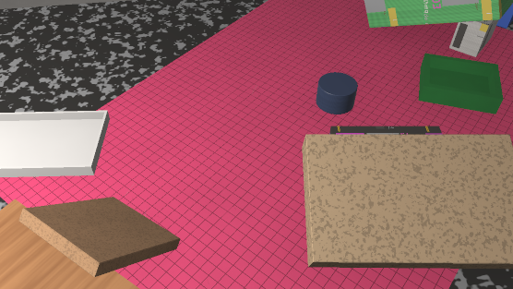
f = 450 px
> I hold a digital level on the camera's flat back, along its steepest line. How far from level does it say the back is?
~45 degrees
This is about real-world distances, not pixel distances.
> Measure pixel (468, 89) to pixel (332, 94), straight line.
~15 centimetres
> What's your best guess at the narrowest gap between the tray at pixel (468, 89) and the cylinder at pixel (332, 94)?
~7 centimetres
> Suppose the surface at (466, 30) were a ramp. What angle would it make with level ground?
~90 degrees
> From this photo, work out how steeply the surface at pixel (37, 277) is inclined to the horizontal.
~0 degrees
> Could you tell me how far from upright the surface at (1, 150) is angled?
~90 degrees
